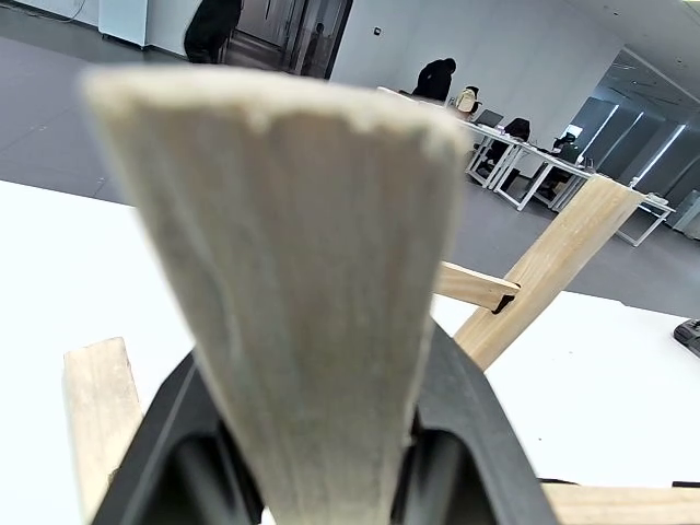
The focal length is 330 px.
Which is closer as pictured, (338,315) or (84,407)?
(338,315)

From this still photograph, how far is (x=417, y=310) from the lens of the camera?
0.053 metres

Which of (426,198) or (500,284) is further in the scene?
(500,284)

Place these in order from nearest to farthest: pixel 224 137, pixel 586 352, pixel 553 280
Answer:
pixel 224 137 < pixel 553 280 < pixel 586 352

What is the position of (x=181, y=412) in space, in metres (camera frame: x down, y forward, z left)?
(0.025, 0.061, 0.030)

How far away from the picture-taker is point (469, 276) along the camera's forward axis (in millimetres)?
204

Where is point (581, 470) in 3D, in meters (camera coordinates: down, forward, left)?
(0.185, 0.312, -0.222)

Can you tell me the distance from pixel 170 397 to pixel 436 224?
0.058 m

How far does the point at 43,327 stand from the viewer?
24.3cm

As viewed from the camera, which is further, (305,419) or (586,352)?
(586,352)

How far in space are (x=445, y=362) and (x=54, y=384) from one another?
263 millimetres

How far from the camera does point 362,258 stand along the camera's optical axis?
0.163 feet

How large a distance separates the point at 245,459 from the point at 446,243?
54 mm

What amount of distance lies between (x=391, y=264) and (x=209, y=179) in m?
0.028

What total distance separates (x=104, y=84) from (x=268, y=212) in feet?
0.083

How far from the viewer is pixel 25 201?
334 mm

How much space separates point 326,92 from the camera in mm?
44

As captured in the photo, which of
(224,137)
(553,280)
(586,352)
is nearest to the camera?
(224,137)

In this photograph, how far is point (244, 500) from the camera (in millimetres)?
65

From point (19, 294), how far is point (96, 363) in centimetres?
10.6

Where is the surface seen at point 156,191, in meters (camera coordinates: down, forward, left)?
(-0.012, 0.046, 0.026)

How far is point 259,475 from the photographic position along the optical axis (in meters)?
0.063

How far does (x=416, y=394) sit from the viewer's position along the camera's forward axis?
6.2cm
